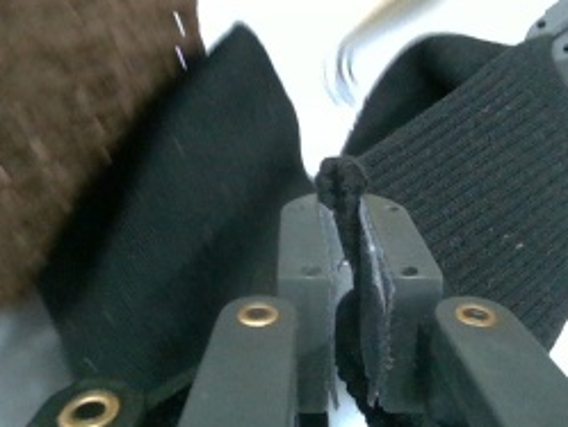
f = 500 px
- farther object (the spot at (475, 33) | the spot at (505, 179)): spot at (475, 33)
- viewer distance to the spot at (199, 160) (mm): 136
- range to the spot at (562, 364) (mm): 159
